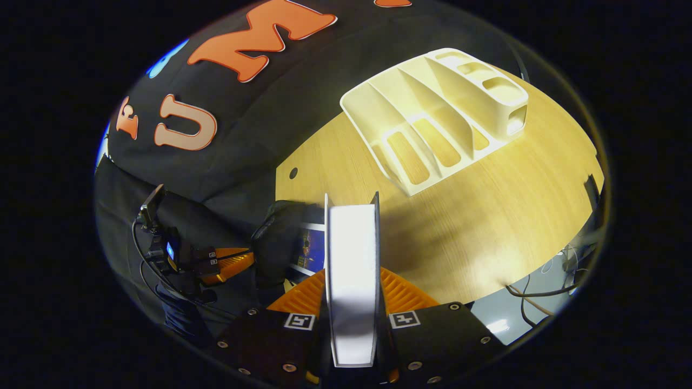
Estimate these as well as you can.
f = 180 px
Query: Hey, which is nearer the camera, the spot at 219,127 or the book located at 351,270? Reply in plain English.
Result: Between the book located at 351,270 and the spot at 219,127, the nearer to the camera turns out to be the book located at 351,270.
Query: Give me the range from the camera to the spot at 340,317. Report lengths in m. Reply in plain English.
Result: The spot at 340,317 lies at roughly 0.099 meters from the camera.
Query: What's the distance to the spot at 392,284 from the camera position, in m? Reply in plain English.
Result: In camera coordinates, the spot at 392,284 has a depth of 0.109 meters.
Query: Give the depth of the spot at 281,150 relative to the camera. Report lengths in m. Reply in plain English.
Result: The depth of the spot at 281,150 is 0.709 meters.
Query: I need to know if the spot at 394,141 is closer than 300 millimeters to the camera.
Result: No
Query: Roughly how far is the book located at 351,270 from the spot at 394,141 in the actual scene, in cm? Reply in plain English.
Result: The Euclidean distance from the book located at 351,270 to the spot at 394,141 measures 39.2 centimeters.
